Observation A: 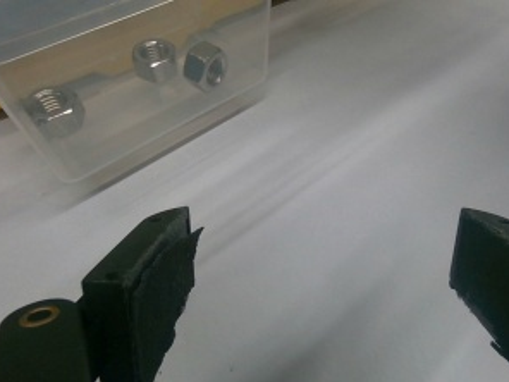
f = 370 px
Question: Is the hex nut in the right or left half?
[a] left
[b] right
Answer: a

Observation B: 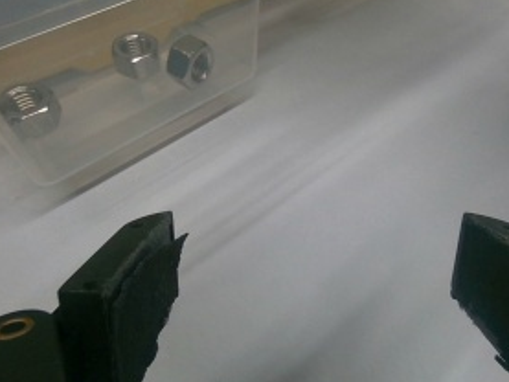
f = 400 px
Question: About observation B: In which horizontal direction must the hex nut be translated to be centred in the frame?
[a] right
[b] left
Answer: a

